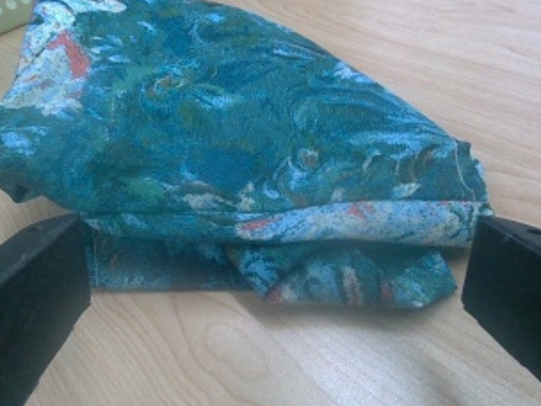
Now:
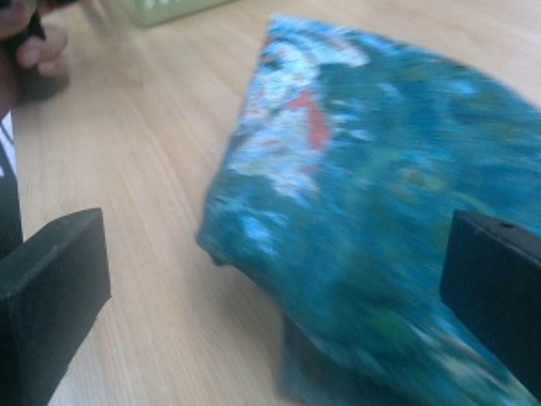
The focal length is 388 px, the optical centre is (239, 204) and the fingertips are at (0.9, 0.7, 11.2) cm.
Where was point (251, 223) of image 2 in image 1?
[10, 136]
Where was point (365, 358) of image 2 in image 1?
[130, 220]
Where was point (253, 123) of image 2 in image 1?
[23, 69]
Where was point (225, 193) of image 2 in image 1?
out of view
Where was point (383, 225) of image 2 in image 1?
[138, 120]
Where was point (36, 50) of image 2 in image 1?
out of view
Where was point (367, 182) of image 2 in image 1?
[122, 91]
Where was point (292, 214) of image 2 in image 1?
[53, 125]
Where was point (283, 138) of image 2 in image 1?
[45, 72]
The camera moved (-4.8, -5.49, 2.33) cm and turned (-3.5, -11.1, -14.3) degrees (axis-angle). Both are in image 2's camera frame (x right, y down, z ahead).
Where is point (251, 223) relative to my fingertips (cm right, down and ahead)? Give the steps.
Match in image 1: (10, 136)
Lens distortion: small
Corrected for the turn = (10, 136) rotated by (3.5, 11.1, 14.3) degrees = (123, 76)
Parallax in y = 76 - 223 = -147 px
Pixels from centre = 76 - 204 = -128 px
Depth = (focal length * move down - pixels from centre * move ahead) / parallax = (388 * (-5.49) - (-128) * 2.33) / (-147) = (-2130.12 - (-298.24)) / (-147) = -1831.88 / (-147) = 12.5 cm
Right of the camera = (x - centre x) * depth / focal length = (251 - 239) * 12.5 / 388 = 0.4 cm
Down from the camera = (y - centre y) * depth / focal length = (223 - 204) * 12.5 / 388 = 0.6 cm
Offset = (right, down, depth) - fingertips = (0.4, 0.6, 12.5) - (0.9, 0.7, 11.2) = (-0.5, -0.1, 1.3) cm
Between the fingers? maybe
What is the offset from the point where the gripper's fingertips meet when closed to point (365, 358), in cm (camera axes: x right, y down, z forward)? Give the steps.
Match in image 1: (130, 220)
Lens distortion: small
Corrected for the turn = (130, 220) rotated by (3.5, 11.1, 14.3) degrees = (209, 179)
Parallax in y = 179 - 358 = -179 px
Pixels from centre = 179 - 204 = -25 px
Depth = (focal length * move down - pixels from centre * move ahead) / parallax = (388 * (-5.49) - (-25) * 2.33) / (-179) = (-2130.12 - (-58.25)) / (-179) = -2071.87 / (-179) = 11.6 cm
Right of the camera = (x - centre x) * depth / focal length = (365 - 239) * 11.6 / 388 = 3.8 cm
Down from the camera = (y - centre y) * depth / focal length = (358 - 204) * 11.6 / 388 = 4.6 cm
Offset = (right, down, depth) - fingertips = (3.8, 4.6, 11.6) - (0.9, 0.7, 11.2) = (2.9, 3.9, 0.4) cm
Between the fingers? no
